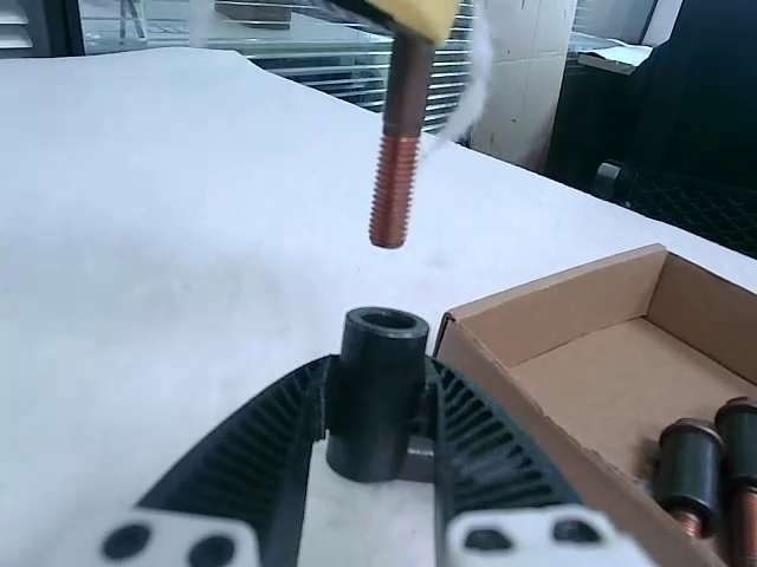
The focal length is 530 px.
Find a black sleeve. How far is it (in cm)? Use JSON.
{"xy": [379, 396], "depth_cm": 11.8}
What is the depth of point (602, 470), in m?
0.151
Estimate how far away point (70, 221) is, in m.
0.307
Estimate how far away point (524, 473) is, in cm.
8.9
